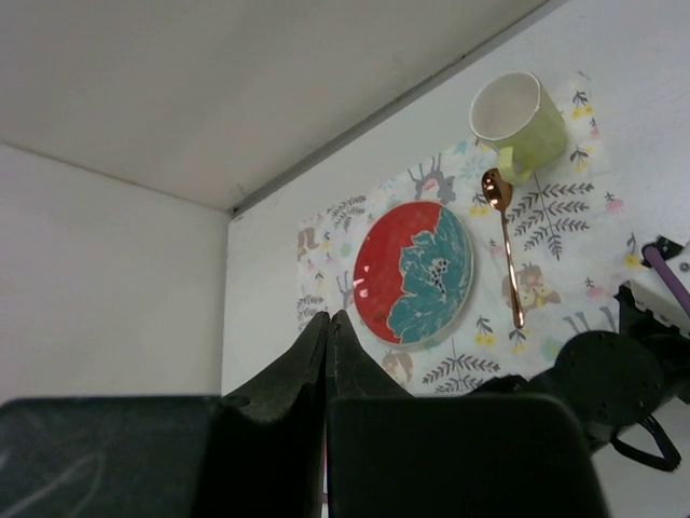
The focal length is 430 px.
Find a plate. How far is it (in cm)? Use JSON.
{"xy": [413, 264], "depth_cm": 62.9}
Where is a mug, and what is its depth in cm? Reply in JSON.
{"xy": [515, 119], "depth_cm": 49.0}
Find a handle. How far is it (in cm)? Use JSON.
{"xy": [513, 177], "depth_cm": 46.4}
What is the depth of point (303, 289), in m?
0.811
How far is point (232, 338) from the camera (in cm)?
95.6
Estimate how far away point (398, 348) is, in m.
0.623
